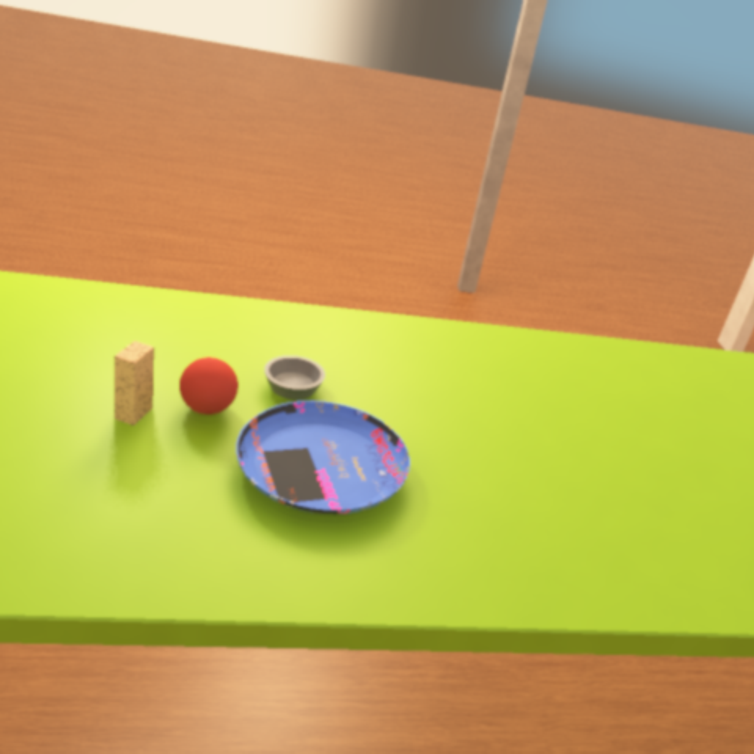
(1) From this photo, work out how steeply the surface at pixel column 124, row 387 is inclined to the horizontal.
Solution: 90 degrees.
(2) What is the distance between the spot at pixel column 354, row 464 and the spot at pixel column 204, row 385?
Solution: 16.0 cm.
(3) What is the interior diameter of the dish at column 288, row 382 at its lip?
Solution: 5.5 cm.
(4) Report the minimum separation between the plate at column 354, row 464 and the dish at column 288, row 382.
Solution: 2.4 cm.
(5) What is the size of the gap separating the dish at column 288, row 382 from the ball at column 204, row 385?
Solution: 4.0 cm.
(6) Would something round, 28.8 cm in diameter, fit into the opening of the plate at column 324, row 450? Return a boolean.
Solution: False
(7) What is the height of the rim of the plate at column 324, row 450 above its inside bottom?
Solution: 1.6 cm.
